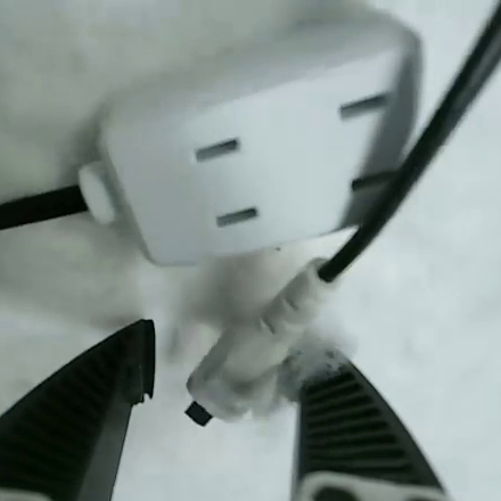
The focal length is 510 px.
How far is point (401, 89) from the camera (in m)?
0.072
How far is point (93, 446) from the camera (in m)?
0.091
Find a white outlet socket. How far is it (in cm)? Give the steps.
Position in the image: (269, 149)
Endpoints: (84, 196), (418, 97)
Span in the image = √((418 − 84)² + (196 − 97)²) = 348 px
Real span ≈ 5.6 cm
Distance = focal length × real span ÷ span in the image = 510 × 5.6 ÷ 348 = 8.2 cm
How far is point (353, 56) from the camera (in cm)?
7.0
